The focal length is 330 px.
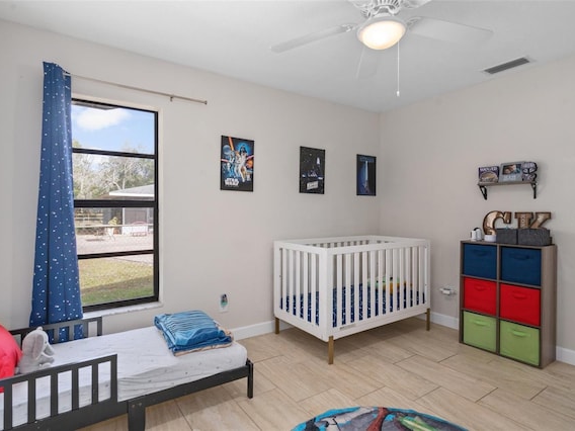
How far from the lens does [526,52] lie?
2.60 meters

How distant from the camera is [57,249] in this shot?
2.23 m

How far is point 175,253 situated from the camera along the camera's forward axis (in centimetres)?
285

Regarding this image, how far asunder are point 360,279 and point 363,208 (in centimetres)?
91

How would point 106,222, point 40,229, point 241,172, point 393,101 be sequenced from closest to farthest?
point 40,229
point 106,222
point 241,172
point 393,101

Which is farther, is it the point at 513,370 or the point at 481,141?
the point at 481,141

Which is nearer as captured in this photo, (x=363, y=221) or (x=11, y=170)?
(x=11, y=170)

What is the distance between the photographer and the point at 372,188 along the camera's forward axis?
167 inches

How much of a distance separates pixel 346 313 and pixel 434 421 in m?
1.25

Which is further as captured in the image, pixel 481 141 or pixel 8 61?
pixel 481 141

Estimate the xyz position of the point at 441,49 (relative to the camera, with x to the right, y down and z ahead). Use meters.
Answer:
(1.19, -1.28, 2.54)

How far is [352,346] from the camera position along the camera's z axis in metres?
3.05

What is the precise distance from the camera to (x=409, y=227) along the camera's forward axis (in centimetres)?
396

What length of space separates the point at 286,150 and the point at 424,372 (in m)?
2.38

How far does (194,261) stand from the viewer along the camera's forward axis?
2.95 meters

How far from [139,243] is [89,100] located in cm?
118

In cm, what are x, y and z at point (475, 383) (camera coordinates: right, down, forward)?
(134, 120, 237)

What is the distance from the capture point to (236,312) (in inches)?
125

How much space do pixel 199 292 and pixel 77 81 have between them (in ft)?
6.31

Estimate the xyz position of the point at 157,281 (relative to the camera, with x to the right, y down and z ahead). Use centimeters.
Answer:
(-113, 57, 287)

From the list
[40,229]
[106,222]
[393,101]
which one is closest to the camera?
[40,229]

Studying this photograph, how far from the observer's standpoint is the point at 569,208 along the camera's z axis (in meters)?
2.70

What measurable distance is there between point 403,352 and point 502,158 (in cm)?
203
